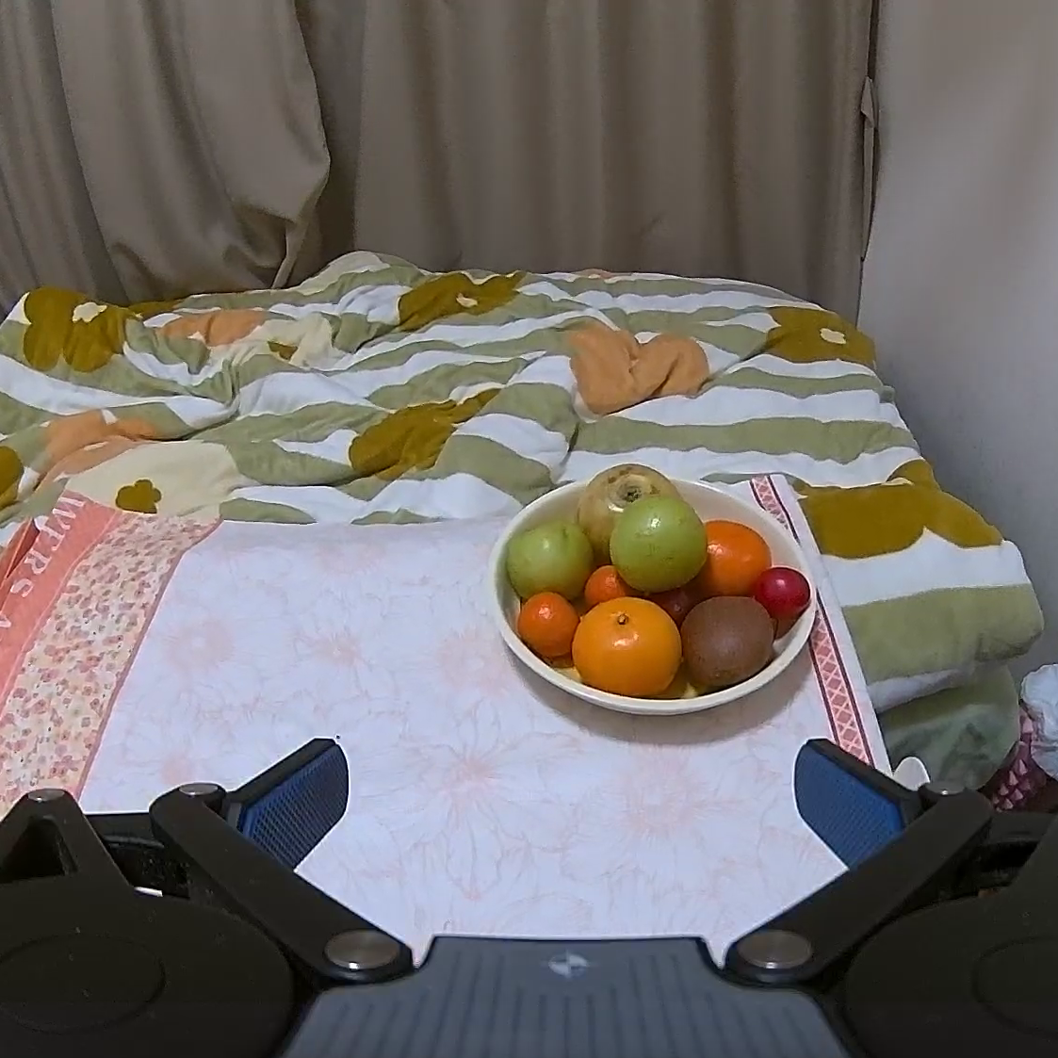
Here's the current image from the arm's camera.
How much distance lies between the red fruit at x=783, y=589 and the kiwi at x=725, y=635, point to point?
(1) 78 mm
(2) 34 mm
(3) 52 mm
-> (3) 52 mm
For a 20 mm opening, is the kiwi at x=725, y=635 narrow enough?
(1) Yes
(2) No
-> (2) No
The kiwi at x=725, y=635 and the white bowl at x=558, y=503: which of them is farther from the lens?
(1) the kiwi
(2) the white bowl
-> (2) the white bowl
